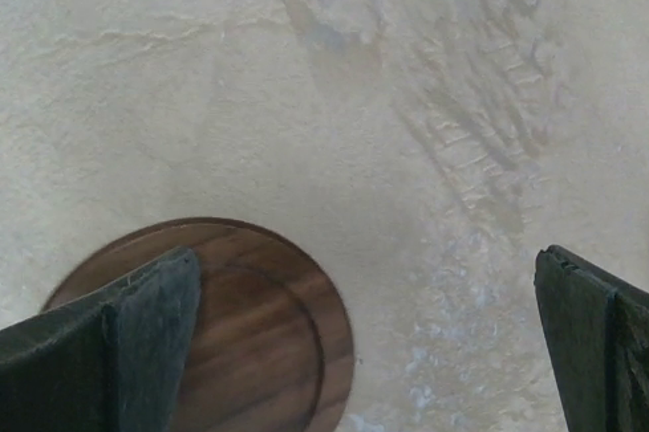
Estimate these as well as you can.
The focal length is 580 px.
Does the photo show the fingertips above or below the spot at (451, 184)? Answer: Below
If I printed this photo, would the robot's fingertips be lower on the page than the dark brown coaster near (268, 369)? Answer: No
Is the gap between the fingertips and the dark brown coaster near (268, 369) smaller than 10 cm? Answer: Yes
